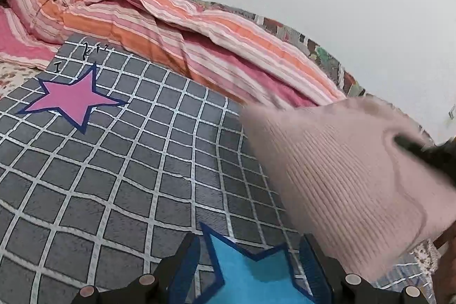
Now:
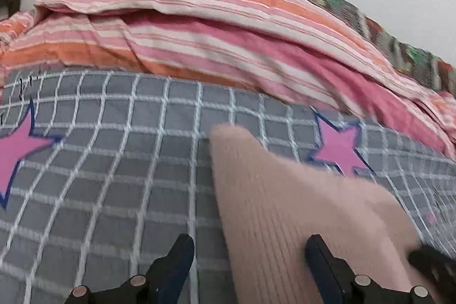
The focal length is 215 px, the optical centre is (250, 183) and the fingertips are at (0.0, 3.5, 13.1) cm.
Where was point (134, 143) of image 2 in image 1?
[180, 122]
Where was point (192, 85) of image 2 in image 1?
[222, 97]
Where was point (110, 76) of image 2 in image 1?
[169, 73]
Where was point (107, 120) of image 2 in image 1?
[161, 102]
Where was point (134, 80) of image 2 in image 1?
[186, 82]
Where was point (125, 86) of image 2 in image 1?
[179, 83]
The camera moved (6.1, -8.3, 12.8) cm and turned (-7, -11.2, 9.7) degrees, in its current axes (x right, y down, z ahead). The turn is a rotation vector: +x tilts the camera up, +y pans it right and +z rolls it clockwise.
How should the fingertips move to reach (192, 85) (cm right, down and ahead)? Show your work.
Match in image 1: (222, 97)
Lens distortion: large, but it has little effect on this depth
Corrected for the turn = (222, 97) rotated by (7, 11.2, -9.7) degrees = (247, 69)
Parallax in x = 247 - 192 = 55 px
Pixels from centre = 247 - 250 = -3 px
Depth = (focal length * move right - pixels from centre * move ahead) / parallax = (215 * 6.1 - (-3) * 12.8) / 55 = (1311.5 - (-38.4)) / 55 = 1349.9 / 55 = 24.5 cm
Right of the camera ≈ -7.2 cm
Down from the camera ≈ -12.4 cm
From the fingertips = (right, down, depth) - fingertips = (-7.2, -12.4, 24.5) - (0.0, 3.5, 13.1) = (-7.2, -15.9, 11.4) cm
Between the fingers? no
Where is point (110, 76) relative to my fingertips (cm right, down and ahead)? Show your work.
Match in image 1: (169, 73)
Lens distortion: too large to triangulate
Depth by eye ≈ 20.8 cm
Right of the camera ≈ -17.9 cm
Down from the camera ≈ -13.7 cm
From the fingertips = (right, down, depth) - fingertips = (-17.9, -13.7, 20.8) - (0.0, 3.5, 13.1) = (-17.9, -17.2, 7.7) cm
Between the fingers? no
